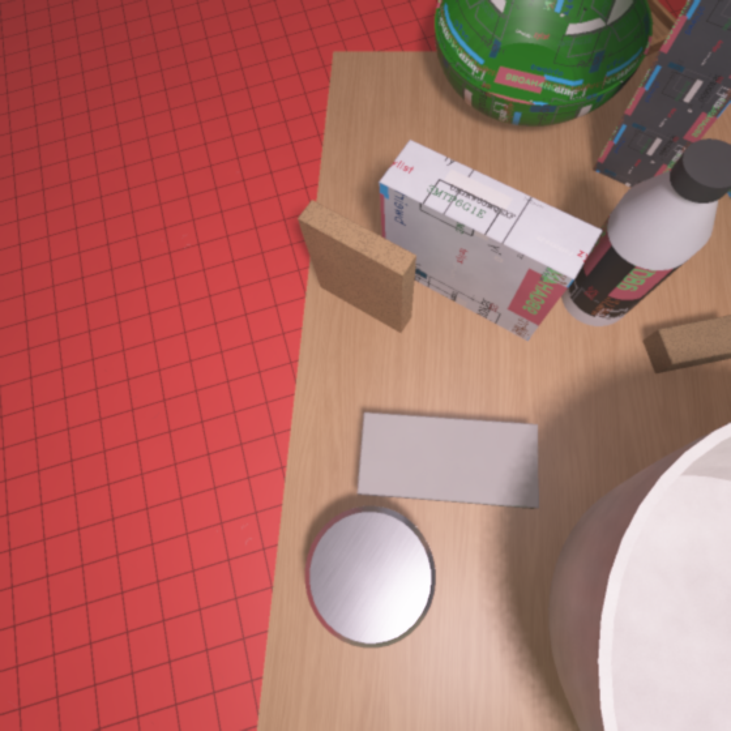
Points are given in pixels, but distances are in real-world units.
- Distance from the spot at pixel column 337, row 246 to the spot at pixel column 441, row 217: 6.9 cm
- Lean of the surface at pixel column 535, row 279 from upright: 0°
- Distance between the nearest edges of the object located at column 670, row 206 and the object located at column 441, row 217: 1.1 cm
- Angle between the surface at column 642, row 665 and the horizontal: 0°
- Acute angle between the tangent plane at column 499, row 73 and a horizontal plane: 0°
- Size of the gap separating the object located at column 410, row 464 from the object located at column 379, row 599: 0.8 cm
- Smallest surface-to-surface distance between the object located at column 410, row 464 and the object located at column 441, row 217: 7.0 cm
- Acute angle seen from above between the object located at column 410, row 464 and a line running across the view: 5°
